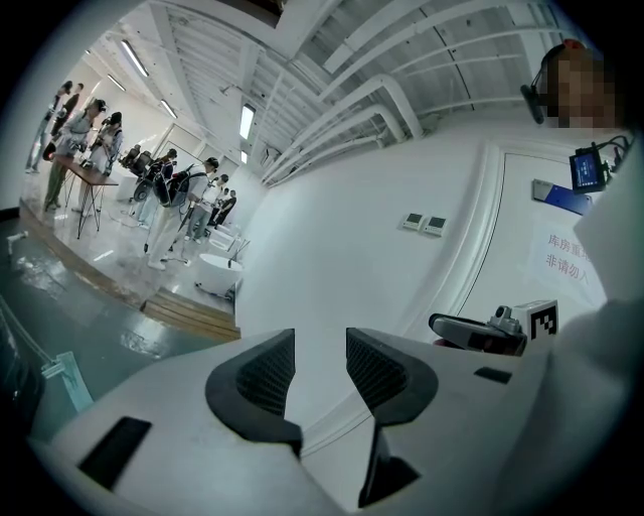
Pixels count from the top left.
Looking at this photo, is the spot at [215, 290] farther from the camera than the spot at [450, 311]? yes
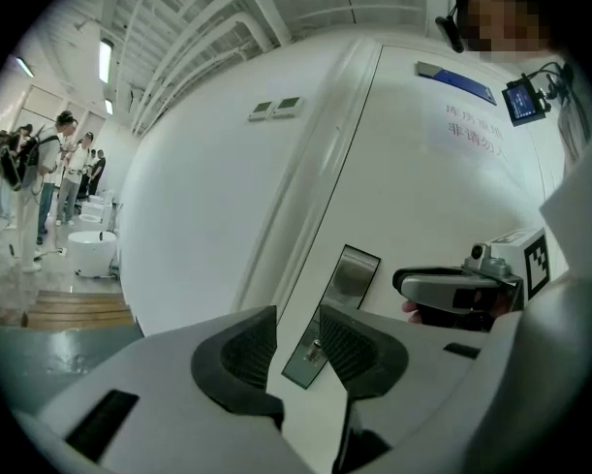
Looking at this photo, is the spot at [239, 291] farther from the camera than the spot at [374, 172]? yes
